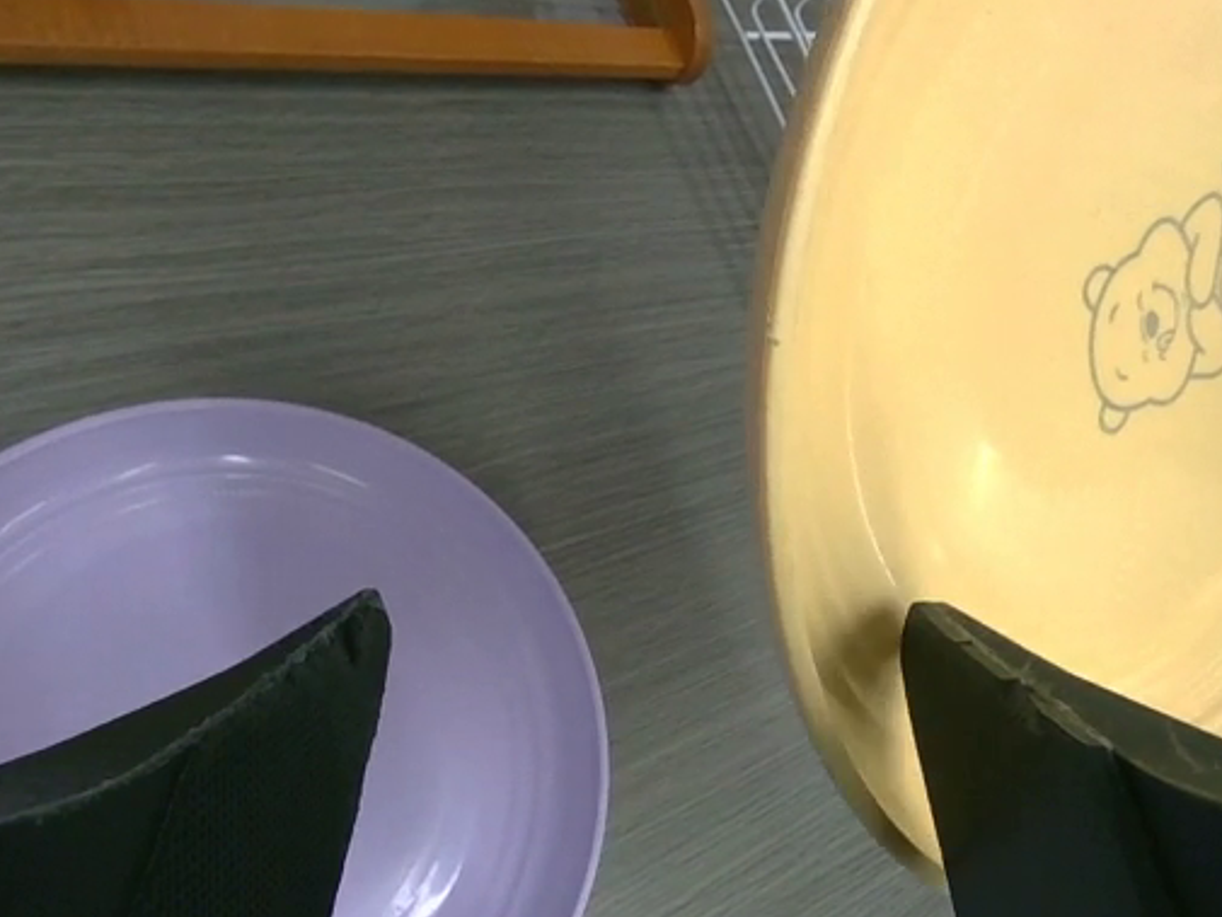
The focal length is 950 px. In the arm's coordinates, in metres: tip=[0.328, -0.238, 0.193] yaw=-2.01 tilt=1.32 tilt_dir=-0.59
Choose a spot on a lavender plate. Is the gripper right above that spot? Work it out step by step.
Lavender plate: pixel (127, 552)
Going straight down, the gripper lands at: (653, 619)
Error right in the image ~ -0.075 m
Error up in the image ~ 0.047 m
Image right, in the arm's axes = (cos(yaw), sin(yaw)) = (cos(-2.01), sin(-2.01)) = (-0.425, -0.905)
Image up, in the arm's axes = (-sin(yaw), cos(yaw)) = (0.905, -0.425)
Move = error right * image right + error up * image up = -0.075 * (-0.425, -0.905) + 0.047 * (0.905, -0.425) = (0.074, 0.048) m
Goal = tip + move = (0.328, -0.238) + (0.074, 0.048) = (0.402, -0.190) m
Length of the move = sqrt(0.074**2 + 0.048**2) = 0.088 m
Lined up (within 0.02 m)? 0.088 >= 0.02, so no
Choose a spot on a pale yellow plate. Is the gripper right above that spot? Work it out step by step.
Pale yellow plate: pixel (1104, 250)
Going straight down, the gripper lands at: (653, 619)
Error right in the image ~ 0.051 m
Error up in the image ~ 0.055 m
Image right, in the arm's axes = (cos(yaw), sin(yaw)) = (cos(-2.01), sin(-2.01)) = (-0.425, -0.905)
Image up, in the arm's axes = (-sin(yaw), cos(yaw)) = (0.905, -0.425)
Move = error right * image right + error up * image up = 0.051 * (-0.425, -0.905) + 0.055 * (0.905, -0.425) = (0.028, -0.070) m
Goal = tip + move = (0.328, -0.238) + (0.028, -0.070) = (0.356, -0.308) m
Length of the move = sqrt(0.028**2 + (-0.070)**2) = 0.075 m
Lined up (within 0.02 m)? 0.075 >= 0.02, so no
